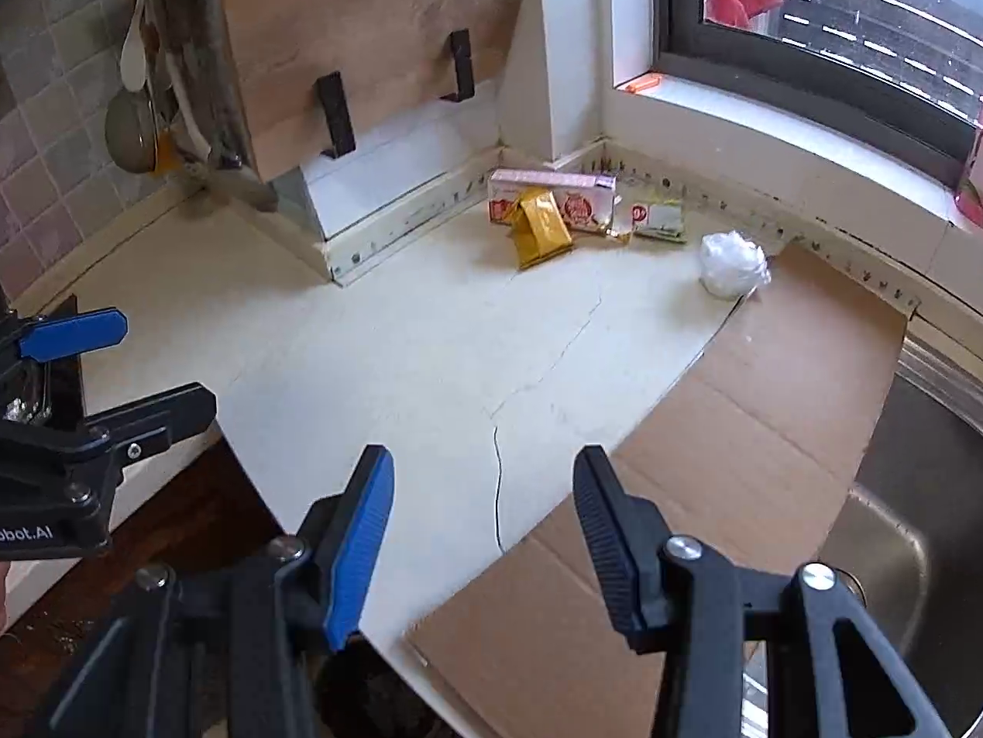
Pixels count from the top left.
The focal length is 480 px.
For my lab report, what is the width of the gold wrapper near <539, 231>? Somewhere near 5.4 cm.
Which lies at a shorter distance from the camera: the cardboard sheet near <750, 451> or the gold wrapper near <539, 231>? The cardboard sheet, I think.
